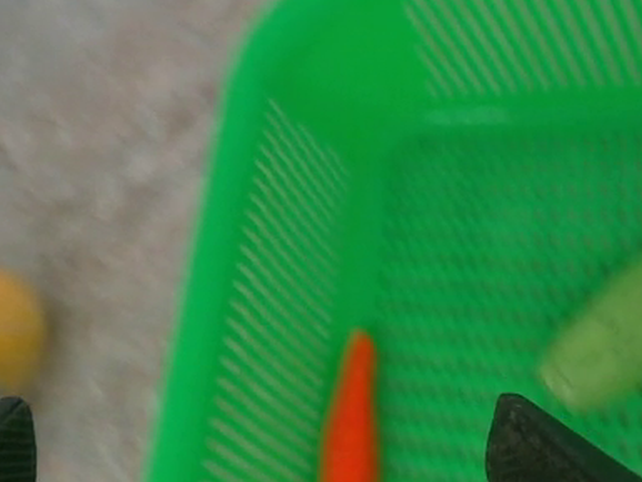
**Question:** Of the surface at column 501, row 417 and the surface at column 567, row 419, is the latter farther from the camera? Answer in JSON.
**Answer:** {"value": true}

**Question:** I'd like the distance from the camera to the surface at column 629, row 256. Give it in mm. Answer in JSON.
**Answer:** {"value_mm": 286}

**Question:** Between the surface at column 501, row 417 and the surface at column 567, row 419, what's the distance in mm? Answer in JSON.
**Answer:** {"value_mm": 201}

**Question:** What's the depth to the surface at column 249, row 282 in mm? Answer in JSON.
**Answer:** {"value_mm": 258}

**Question:** From this vantage point, how far off is the surface at column 617, row 100 in mm? Answer in JSON.
**Answer:** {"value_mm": 303}

**Question:** I'm wondering how far the surface at column 629, row 256 is from the surface at column 249, row 282. Give it in mm. Answer in JSON.
**Answer:** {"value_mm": 159}

**Question:** which is nearer, the surface at column 531, row 52 or the surface at column 209, row 251
Answer in JSON.
**Answer:** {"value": "surface at column 209, row 251"}

**Question:** Say how far the surface at column 531, row 52 is from the surface at column 209, row 251. Give it in mm. Answer in JSON.
**Answer:** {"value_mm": 164}

